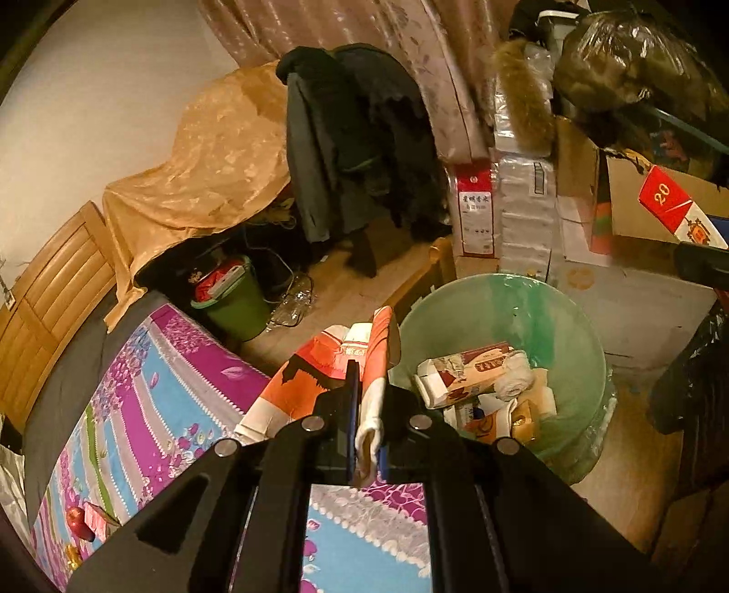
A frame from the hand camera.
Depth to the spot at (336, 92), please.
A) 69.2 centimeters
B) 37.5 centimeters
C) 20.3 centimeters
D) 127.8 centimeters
A
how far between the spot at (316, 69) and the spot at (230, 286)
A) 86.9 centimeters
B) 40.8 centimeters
A
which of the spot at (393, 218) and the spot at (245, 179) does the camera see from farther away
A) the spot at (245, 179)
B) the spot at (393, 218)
B
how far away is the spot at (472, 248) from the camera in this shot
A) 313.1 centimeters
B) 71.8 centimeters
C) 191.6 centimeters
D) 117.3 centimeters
D
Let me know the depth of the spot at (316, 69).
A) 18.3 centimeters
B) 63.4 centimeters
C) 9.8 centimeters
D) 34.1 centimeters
B
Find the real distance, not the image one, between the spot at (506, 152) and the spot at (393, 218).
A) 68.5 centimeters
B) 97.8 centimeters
A
